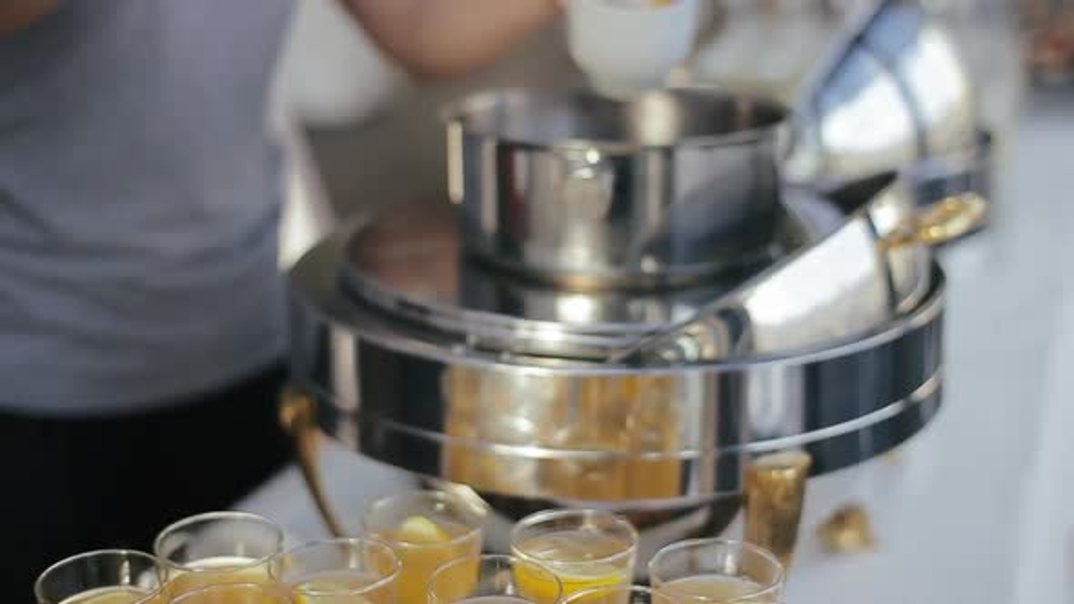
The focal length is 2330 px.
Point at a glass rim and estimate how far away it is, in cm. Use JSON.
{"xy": [337, 543], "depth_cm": 130.4}
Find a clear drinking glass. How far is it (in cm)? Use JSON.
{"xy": [217, 550], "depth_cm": 134.5}
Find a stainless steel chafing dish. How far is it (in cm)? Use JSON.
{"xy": [592, 406], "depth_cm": 136.1}
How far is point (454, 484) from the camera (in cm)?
141.3
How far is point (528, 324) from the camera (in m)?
1.394
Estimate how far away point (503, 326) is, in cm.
140.2
